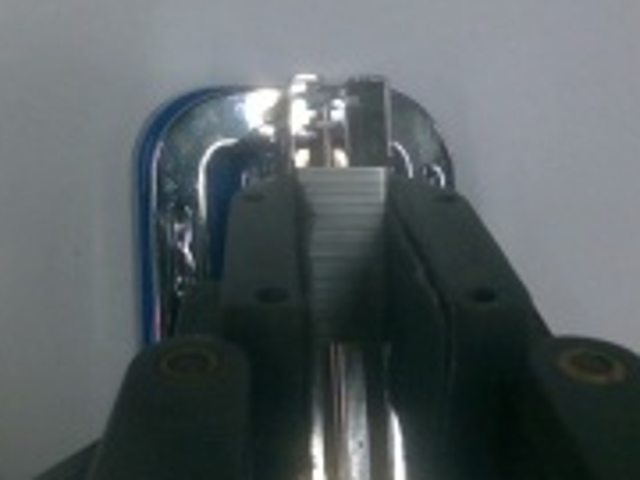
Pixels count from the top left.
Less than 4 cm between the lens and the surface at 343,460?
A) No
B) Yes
A)
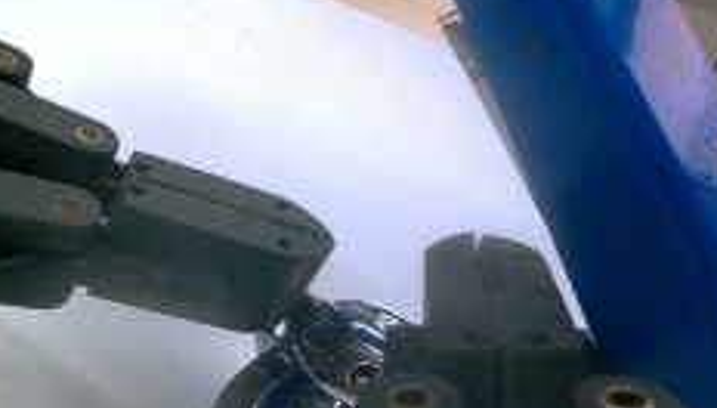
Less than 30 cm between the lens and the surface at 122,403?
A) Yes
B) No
A)
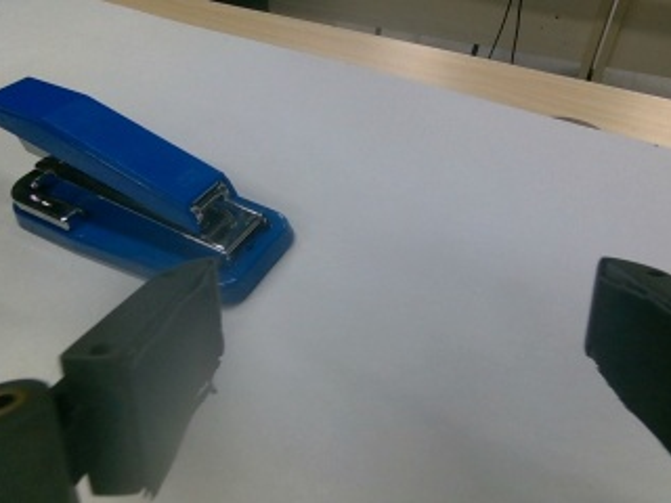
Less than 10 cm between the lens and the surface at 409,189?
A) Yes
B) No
B)
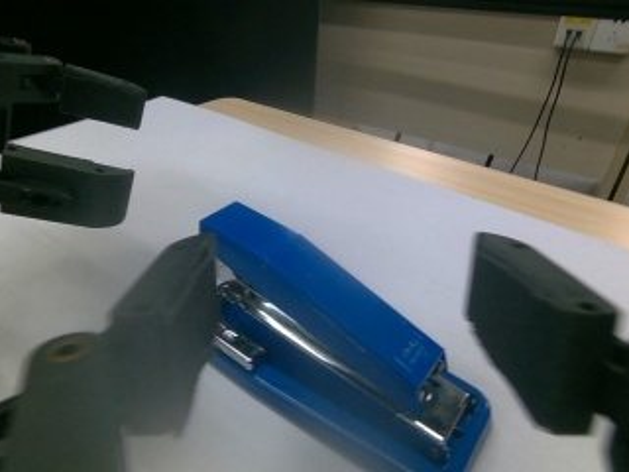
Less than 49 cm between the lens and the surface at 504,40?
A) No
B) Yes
A)
